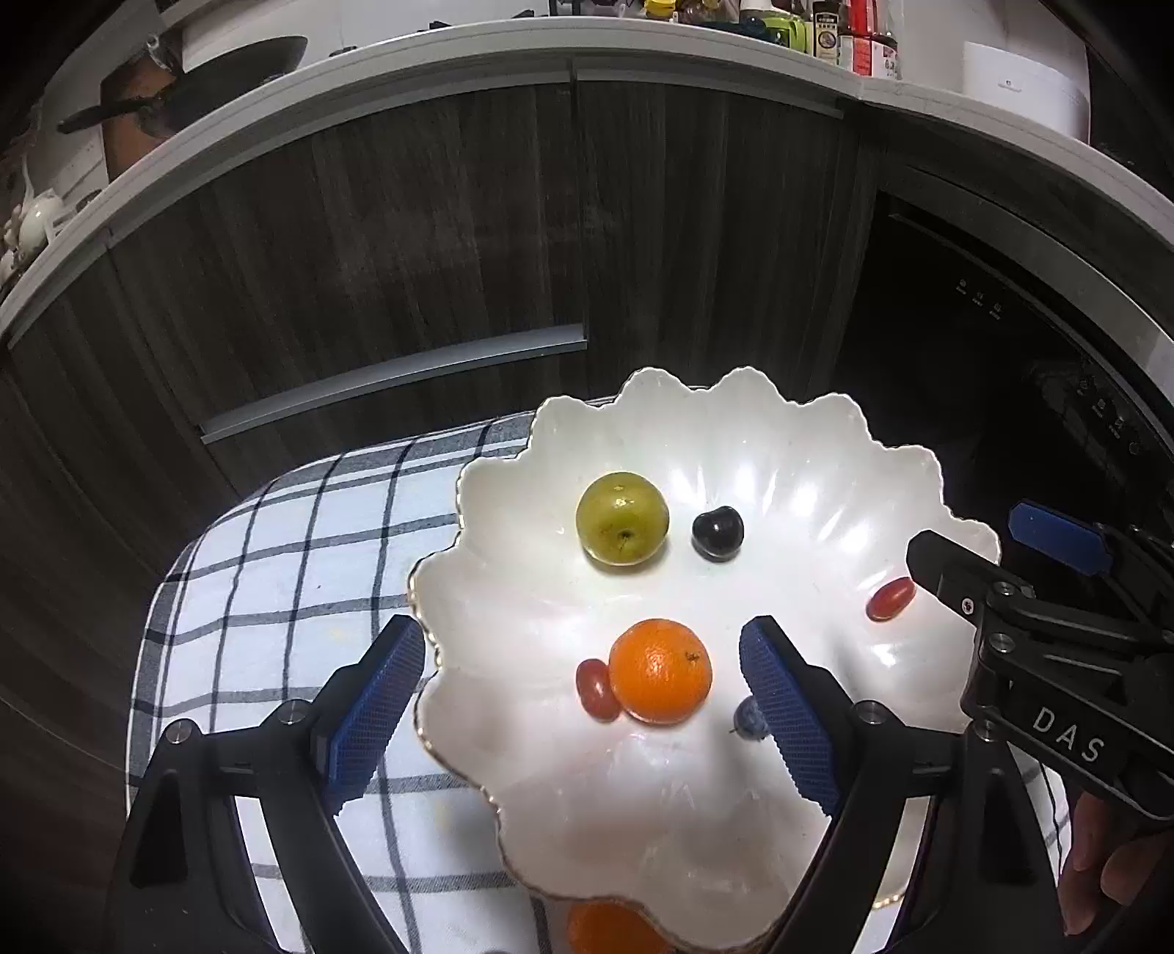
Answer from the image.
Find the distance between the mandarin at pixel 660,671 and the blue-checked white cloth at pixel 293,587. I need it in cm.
~23.3 cm

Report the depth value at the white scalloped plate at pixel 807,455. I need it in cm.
~25.0 cm

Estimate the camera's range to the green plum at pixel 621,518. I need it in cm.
~21.9 cm

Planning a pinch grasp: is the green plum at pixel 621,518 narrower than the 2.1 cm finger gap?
no

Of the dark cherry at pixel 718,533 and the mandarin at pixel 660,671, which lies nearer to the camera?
the mandarin

